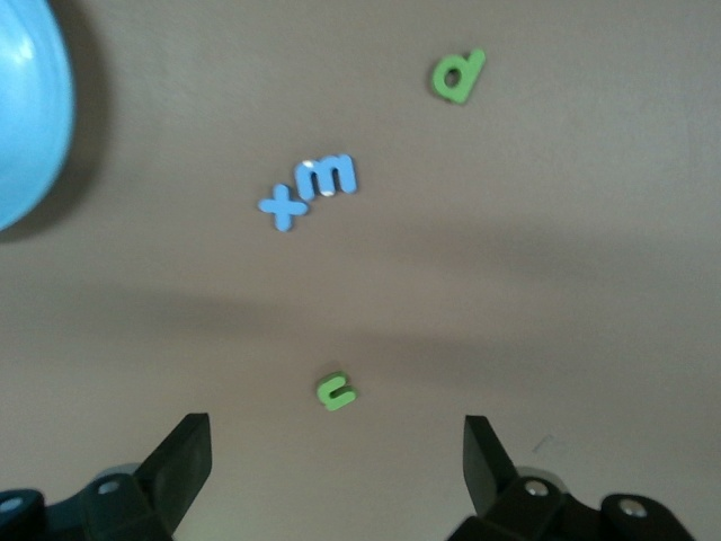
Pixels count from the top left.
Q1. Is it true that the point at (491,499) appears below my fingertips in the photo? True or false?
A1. True.

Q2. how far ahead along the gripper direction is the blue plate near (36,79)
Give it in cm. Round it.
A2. Looks like 11 centimeters.

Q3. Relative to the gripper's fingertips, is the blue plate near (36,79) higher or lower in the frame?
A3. The blue plate near (36,79) is higher in the frame.

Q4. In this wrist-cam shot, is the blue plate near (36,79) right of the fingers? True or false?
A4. false

